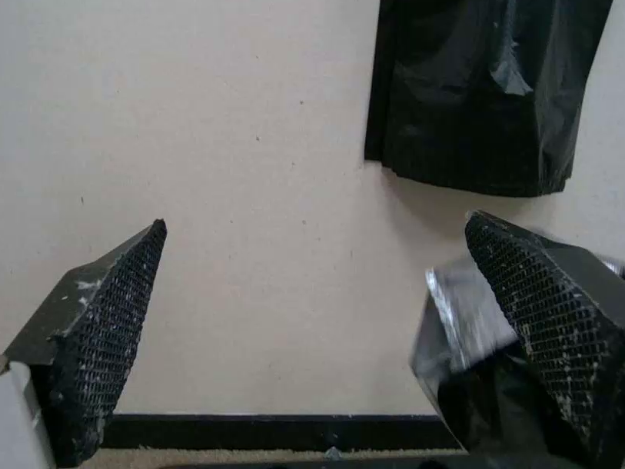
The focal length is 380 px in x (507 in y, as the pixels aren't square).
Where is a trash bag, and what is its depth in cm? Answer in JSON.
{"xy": [490, 29], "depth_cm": 43.7}
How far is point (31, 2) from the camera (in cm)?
48.7
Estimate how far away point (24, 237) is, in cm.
56.8
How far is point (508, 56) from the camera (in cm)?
44.0
